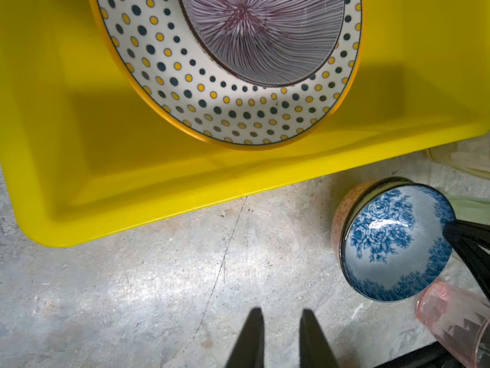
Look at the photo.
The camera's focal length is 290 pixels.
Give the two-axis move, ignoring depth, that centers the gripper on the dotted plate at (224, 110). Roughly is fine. Shift 0.04 m to the left and 0.01 m up.
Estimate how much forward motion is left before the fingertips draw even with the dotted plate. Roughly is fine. 0.16 m from the fingertips.
